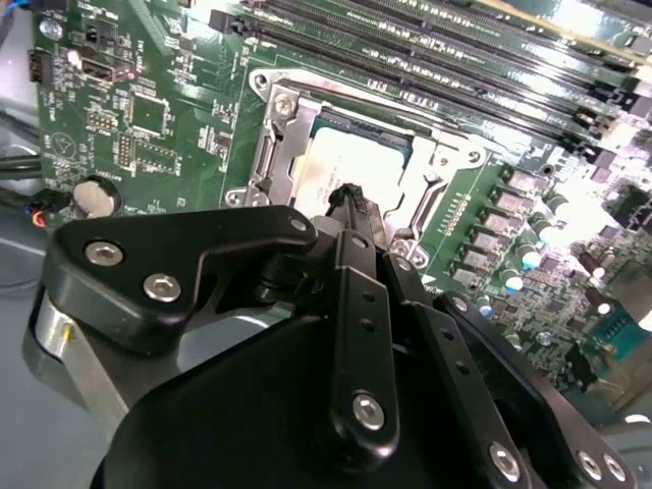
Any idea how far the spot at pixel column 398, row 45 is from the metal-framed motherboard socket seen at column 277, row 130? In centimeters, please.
5.9cm.

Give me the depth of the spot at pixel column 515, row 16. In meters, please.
0.144m.

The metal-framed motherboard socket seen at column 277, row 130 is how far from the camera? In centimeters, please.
17.4cm.

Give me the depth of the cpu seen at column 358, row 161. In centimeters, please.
17.1cm.

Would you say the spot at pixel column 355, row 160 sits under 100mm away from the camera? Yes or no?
No.

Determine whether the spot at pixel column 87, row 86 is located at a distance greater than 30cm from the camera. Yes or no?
No.

